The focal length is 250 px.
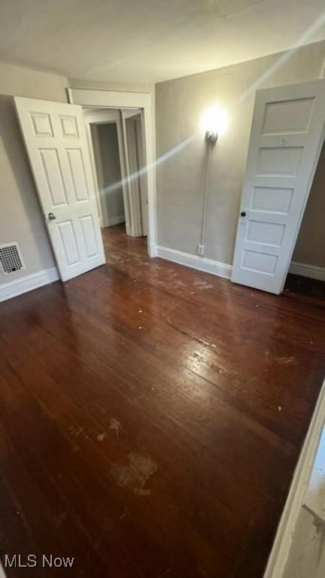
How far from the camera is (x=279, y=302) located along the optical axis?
112 inches

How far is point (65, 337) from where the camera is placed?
7.86ft

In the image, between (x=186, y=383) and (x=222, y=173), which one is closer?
(x=186, y=383)

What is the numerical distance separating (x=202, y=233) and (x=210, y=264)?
44 centimetres

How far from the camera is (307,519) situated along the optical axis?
2.42 ft

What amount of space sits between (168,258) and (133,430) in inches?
111

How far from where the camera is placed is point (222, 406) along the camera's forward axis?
172 centimetres

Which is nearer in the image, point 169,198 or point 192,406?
point 192,406

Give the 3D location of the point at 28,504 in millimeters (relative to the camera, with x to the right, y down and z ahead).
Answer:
(-681, 1099, 1269)

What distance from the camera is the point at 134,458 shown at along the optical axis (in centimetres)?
144

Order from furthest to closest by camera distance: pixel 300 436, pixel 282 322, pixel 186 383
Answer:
pixel 282 322
pixel 186 383
pixel 300 436

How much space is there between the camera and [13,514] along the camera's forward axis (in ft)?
4.06

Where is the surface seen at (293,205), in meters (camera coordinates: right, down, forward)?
(1.31, -0.84, 2.49)

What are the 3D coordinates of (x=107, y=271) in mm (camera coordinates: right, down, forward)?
(-819, -262, 3688)

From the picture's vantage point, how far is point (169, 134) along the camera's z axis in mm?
3283

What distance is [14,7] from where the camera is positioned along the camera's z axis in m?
1.40

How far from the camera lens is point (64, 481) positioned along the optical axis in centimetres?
135

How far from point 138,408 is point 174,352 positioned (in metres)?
0.60

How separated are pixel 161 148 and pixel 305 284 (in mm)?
2644

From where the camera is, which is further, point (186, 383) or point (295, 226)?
point (295, 226)

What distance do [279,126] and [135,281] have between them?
2311 millimetres

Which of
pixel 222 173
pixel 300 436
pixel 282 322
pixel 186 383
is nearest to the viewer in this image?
pixel 300 436

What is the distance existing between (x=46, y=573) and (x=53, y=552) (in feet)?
0.21
